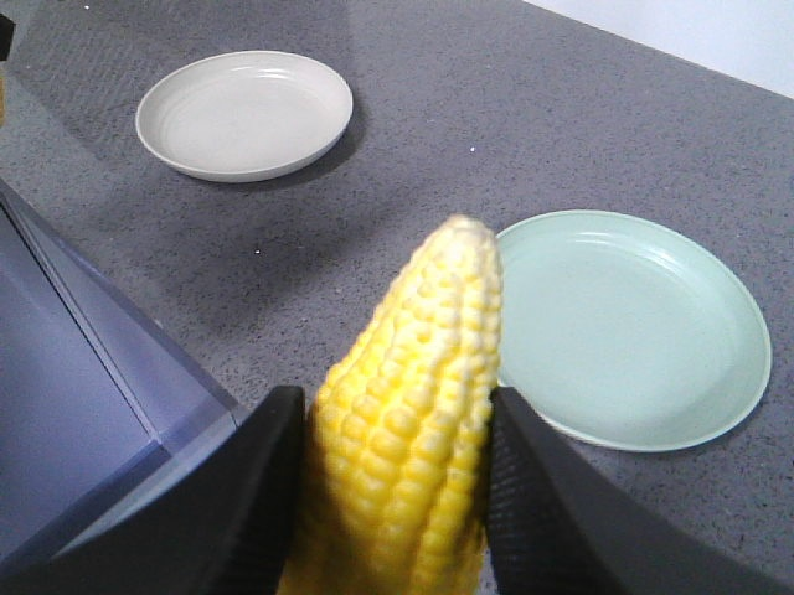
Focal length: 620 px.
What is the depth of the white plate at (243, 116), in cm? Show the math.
True size ≈ 19.4 cm
Endpoints: (137, 116), (349, 116)
Apparent size = 349 - 137 = 212 px
Distance = focal length · true size / apparent size = 620 · 19.4 / 212 = 56.7 cm
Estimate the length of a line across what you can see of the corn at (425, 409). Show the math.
True size ≈ 3.1 cm
Endpoints: (316, 401), (489, 414)
Apparent size = √((489 - 316)² + (414 - 401)²) = 173 px
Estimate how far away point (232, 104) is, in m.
0.606
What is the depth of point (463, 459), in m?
0.104
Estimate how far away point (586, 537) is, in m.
0.070
